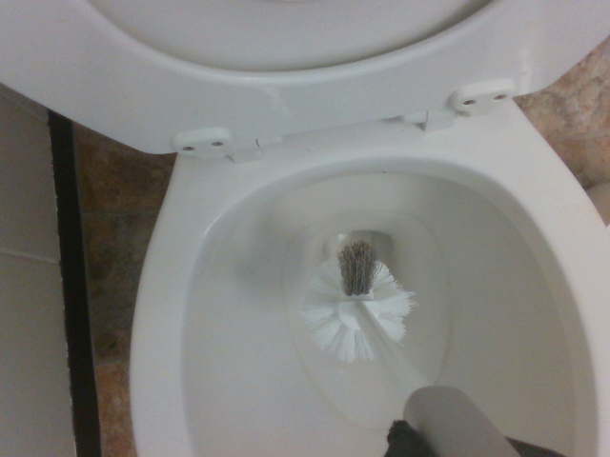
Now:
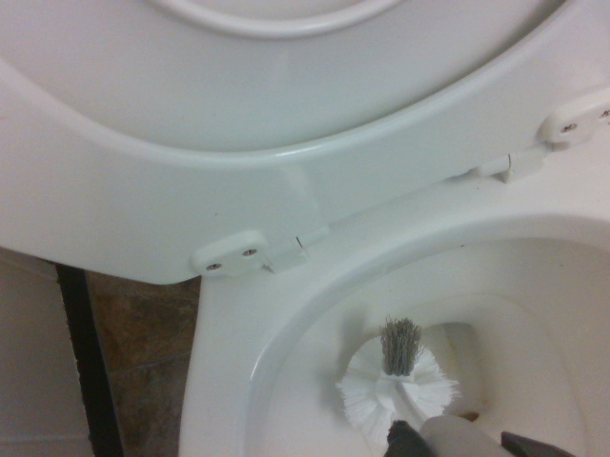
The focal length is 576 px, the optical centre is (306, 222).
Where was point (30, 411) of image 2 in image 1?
[14, 230]
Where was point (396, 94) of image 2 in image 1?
[345, 53]
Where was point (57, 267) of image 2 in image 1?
[49, 112]
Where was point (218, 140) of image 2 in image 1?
[208, 59]
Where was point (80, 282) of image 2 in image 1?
[67, 129]
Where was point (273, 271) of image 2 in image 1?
[233, 161]
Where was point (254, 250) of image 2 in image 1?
[221, 143]
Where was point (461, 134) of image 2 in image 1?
[389, 91]
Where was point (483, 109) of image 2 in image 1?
[407, 76]
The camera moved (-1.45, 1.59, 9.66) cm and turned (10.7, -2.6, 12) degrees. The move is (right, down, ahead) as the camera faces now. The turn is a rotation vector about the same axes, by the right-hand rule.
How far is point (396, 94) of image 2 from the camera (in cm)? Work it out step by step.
In image 1: (345, 53)
Lens distortion: small
Without the rotation = (345, 53) rotated by (-10.7, 2.6, -12) degrees = (345, 157)
Shift in y = 157 − 94 = 63 px
Pixels from centre = 157 − 222 = -65 px
Depth = (focal length × move down − pixels from centre × move ahead) ÷ shift = (576 × 1.59 − (-65) × 9.66) ÷ 63 = (915.84 − (-627.9)) ÷ 63 = 1543.74 ÷ 63 = 24.5 cm
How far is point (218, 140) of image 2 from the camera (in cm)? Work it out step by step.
In image 1: (208, 59)
Lens distortion: small
Without the rotation = (208, 59) rotated by (-10.7, 2.6, -12) degrees = (218, 191)
Shift in y = 191 − 140 = 51 px
Pixels from centre = 191 − 222 = -31 px
Depth = (focal length × move down − pixels from centre × move ahead) ÷ shift = (576 × 1.59 − (-31) × 9.66) ÷ 51 = (915.84 − (-299.46)) ÷ 51 = 1215.3 ÷ 51 = 23.8 cm
